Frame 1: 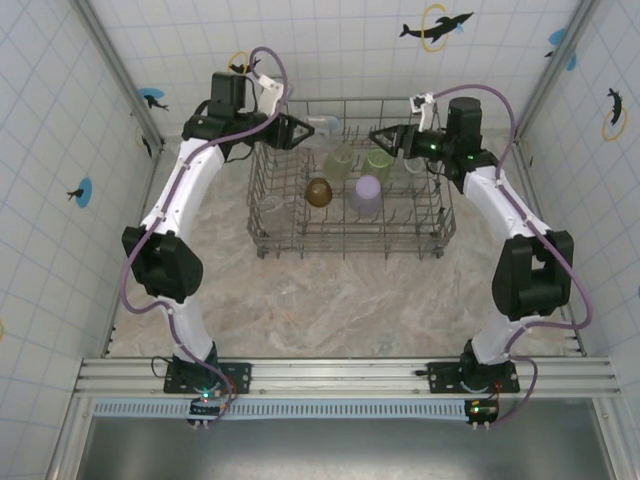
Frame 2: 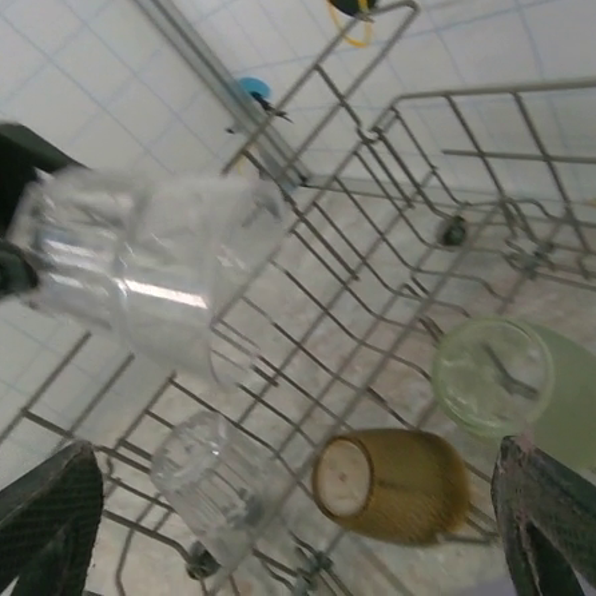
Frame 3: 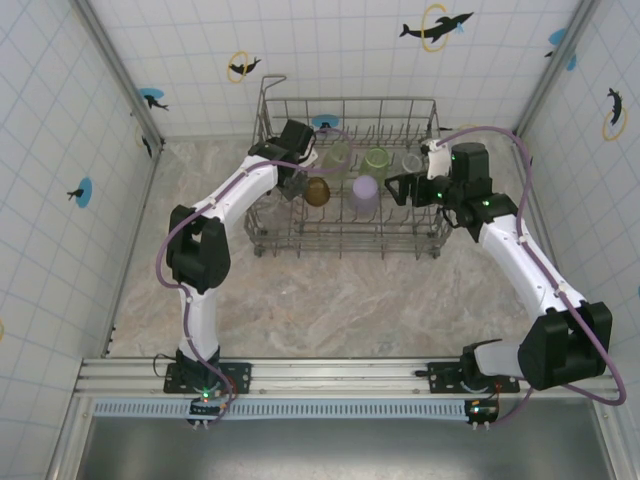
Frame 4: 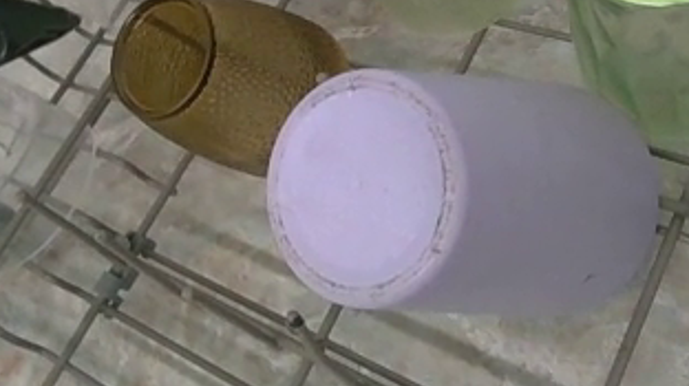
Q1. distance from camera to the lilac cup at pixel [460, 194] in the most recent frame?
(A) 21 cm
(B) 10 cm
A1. (A) 21 cm

